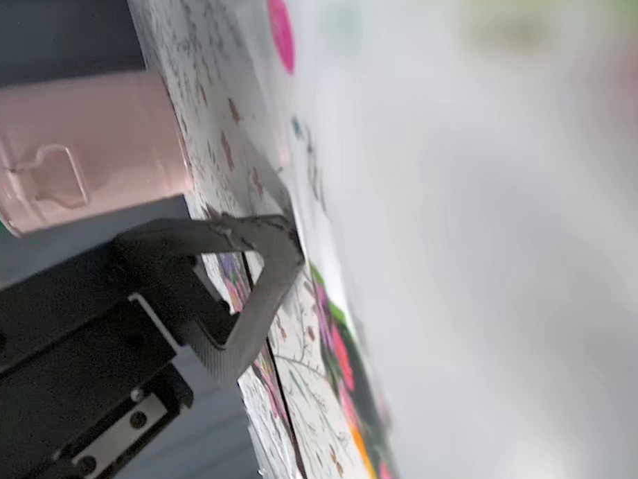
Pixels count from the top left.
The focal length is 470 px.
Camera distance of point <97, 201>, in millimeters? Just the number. 364
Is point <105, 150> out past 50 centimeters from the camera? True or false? False
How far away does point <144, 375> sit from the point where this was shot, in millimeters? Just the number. 176
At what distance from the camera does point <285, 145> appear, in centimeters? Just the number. 13.7
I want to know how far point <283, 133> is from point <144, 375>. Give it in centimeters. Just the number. 9.4
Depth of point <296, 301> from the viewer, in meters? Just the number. 0.181
